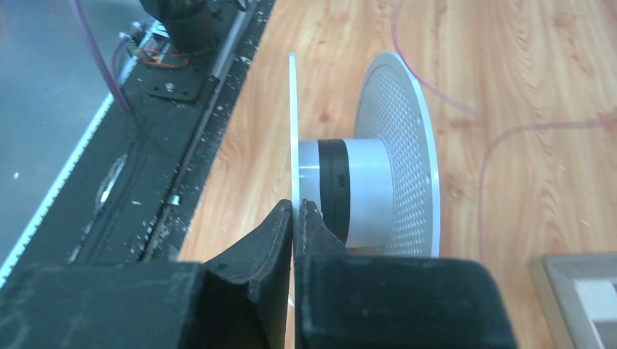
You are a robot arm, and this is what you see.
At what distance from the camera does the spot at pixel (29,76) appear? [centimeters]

Along the camera's viewing axis, the spot at pixel (29,76) is 41.7 cm out.

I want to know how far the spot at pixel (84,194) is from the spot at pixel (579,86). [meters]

The distance separating the spot at pixel (84,194) and the spot at pixel (579,86) is roughly 0.619 m.

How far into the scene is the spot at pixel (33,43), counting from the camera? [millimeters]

From the viewpoint of this photo, the spot at pixel (33,43) is 445 mm away.

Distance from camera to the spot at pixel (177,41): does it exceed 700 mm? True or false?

false

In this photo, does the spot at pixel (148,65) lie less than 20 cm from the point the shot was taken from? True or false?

false

